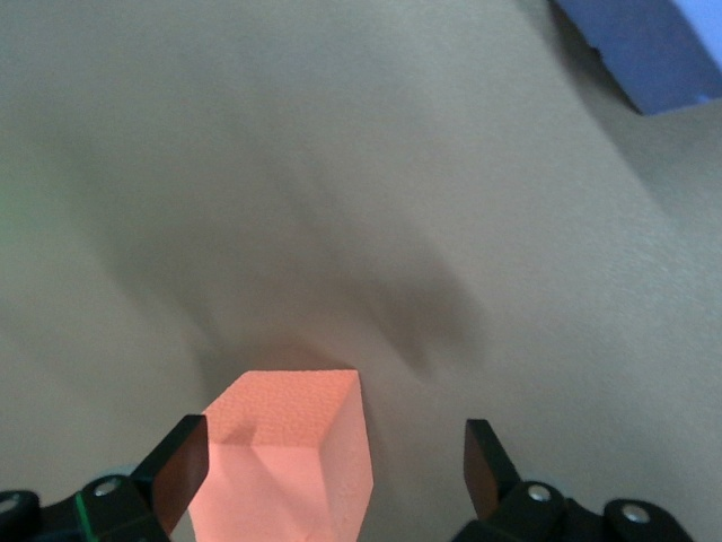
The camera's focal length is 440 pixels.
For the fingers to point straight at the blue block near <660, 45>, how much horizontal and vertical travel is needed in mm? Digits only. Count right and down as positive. [88, -126]
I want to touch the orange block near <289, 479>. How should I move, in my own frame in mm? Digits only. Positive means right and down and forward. [-16, 7, -14]
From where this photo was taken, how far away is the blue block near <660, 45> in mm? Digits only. 113
